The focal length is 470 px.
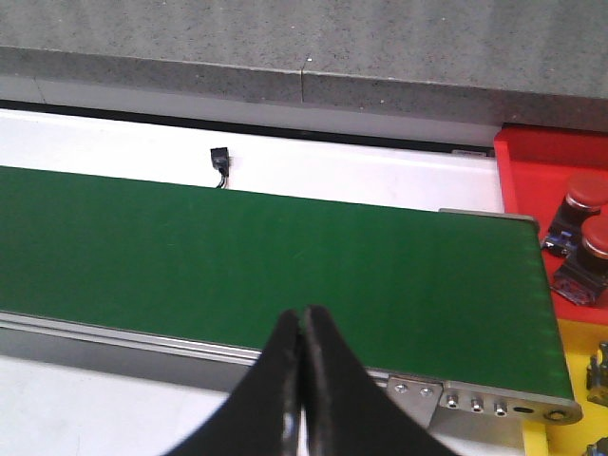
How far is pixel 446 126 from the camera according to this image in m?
0.54

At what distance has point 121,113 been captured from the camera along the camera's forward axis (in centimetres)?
62.2

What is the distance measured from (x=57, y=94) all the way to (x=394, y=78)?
17.29 inches

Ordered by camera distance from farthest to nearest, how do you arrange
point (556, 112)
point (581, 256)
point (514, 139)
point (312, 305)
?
point (514, 139)
point (556, 112)
point (581, 256)
point (312, 305)

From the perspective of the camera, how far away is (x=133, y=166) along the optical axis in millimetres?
554

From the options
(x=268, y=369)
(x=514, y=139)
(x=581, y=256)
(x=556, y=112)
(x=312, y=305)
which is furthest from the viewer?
(x=514, y=139)

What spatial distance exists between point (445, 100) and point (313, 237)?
0.23m

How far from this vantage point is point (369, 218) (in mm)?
387

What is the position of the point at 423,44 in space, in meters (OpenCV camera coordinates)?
(0.141, -0.199, 0.543)

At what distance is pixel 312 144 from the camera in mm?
571

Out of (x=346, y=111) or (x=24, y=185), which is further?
(x=346, y=111)

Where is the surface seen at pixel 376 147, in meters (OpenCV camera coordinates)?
(0.091, -0.083, 0.563)

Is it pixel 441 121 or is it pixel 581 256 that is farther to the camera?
pixel 441 121

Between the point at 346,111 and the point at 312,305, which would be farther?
the point at 346,111

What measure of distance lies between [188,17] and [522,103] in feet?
1.36

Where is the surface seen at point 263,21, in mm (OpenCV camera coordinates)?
(-47, -247, 594)

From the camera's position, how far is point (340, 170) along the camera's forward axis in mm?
536

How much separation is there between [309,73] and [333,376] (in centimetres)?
45.9

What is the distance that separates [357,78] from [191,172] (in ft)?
0.70

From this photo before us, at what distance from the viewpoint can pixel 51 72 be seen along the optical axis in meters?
0.58

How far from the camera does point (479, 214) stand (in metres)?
0.39

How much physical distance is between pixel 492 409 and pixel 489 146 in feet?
1.11

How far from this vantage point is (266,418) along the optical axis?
7.0 centimetres
